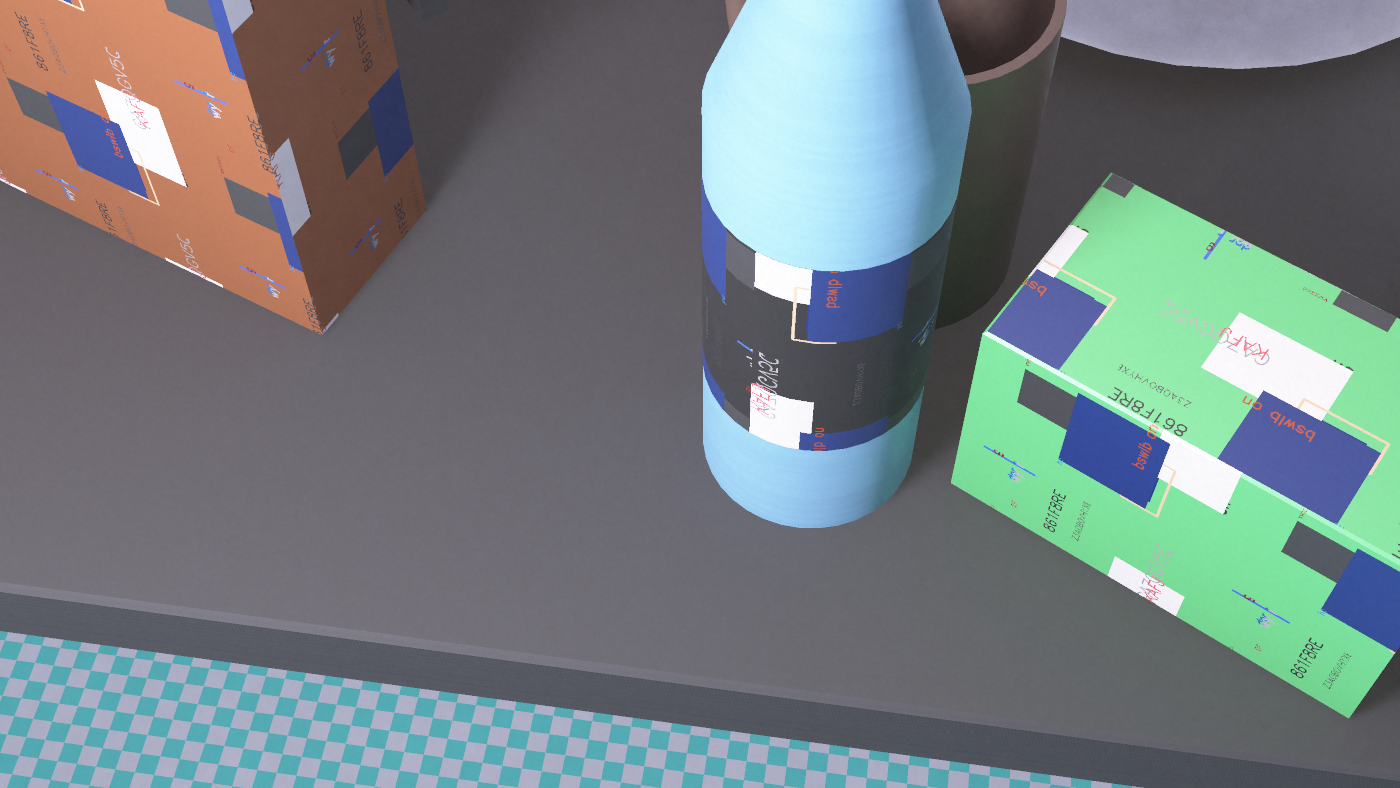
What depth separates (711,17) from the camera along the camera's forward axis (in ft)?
2.012

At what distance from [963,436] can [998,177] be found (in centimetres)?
7.1

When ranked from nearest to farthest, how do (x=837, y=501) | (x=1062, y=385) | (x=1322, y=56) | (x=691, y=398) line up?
1. (x=1062, y=385)
2. (x=837, y=501)
3. (x=691, y=398)
4. (x=1322, y=56)

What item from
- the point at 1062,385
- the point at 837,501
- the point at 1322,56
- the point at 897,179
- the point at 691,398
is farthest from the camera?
the point at 1322,56

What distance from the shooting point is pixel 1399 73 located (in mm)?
597

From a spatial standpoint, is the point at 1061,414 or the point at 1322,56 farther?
the point at 1322,56

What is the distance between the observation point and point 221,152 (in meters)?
0.484

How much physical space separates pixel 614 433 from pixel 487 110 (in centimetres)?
13.3

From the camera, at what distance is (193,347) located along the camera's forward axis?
0.537m

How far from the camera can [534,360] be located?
0.534 m

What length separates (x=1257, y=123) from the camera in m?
0.585

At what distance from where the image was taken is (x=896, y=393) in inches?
18.07

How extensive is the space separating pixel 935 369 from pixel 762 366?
4.03 inches

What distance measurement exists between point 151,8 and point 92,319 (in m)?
0.129

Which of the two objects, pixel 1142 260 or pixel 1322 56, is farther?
pixel 1322 56

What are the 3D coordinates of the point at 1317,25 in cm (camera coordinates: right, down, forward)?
(20.1, -12.0, 59.3)

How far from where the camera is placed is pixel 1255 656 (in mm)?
475

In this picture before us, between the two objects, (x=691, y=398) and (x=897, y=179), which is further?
(x=691, y=398)

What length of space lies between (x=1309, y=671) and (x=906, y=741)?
0.105 m

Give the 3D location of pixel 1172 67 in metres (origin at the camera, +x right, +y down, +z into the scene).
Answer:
(0.156, -0.108, 0.599)

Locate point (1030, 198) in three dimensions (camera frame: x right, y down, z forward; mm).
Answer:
(103, -61, 568)

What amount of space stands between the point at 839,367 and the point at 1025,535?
0.095 m

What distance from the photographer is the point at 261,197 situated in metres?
0.492
